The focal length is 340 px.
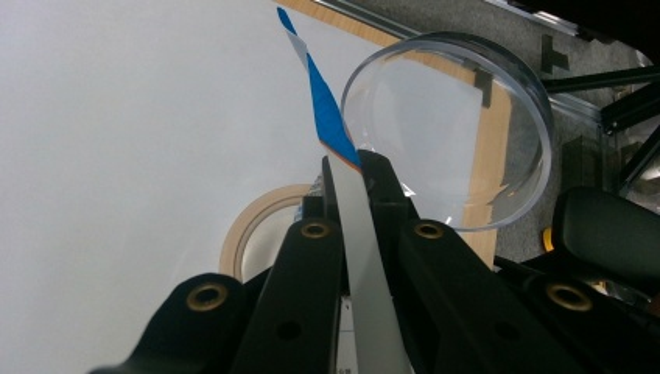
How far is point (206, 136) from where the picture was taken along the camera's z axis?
0.854ft

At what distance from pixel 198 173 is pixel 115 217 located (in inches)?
2.41

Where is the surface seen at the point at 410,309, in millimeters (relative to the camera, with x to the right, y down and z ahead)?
(16, 25, 69)

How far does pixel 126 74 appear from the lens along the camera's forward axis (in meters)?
0.261

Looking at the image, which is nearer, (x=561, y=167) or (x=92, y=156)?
(x=92, y=156)

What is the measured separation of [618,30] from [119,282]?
1.594 meters

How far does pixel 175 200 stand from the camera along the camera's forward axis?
0.241m

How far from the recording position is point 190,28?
28.5 centimetres

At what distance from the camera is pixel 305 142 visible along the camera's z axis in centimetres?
27.8

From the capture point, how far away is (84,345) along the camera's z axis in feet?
0.669

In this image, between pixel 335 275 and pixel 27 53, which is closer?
pixel 335 275

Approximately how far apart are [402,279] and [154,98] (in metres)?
0.256

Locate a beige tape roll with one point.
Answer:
[260,226]

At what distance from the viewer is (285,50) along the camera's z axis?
30.0cm

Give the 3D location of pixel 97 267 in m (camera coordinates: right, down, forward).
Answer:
(-0.151, 0.052, 0.218)

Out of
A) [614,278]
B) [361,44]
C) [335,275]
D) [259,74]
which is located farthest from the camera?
[614,278]

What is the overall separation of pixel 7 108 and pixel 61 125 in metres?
0.036

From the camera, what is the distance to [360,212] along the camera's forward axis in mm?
91
